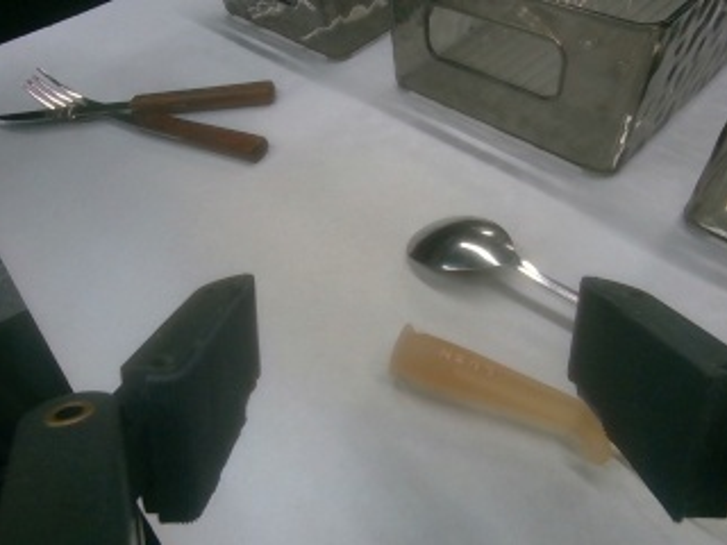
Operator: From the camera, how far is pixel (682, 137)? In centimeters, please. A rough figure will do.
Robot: Roughly 25 centimeters from the viewpoint.
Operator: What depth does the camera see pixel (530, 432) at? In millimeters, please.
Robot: I'd estimate 173 millimeters.
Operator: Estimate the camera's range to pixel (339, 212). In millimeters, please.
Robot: Maybe 254 millimeters.
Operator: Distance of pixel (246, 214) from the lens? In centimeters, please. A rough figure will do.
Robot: Close to 26 centimeters.
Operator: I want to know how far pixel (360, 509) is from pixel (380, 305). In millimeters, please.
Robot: Approximately 83 millimeters.
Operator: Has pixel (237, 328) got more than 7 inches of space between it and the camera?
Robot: no
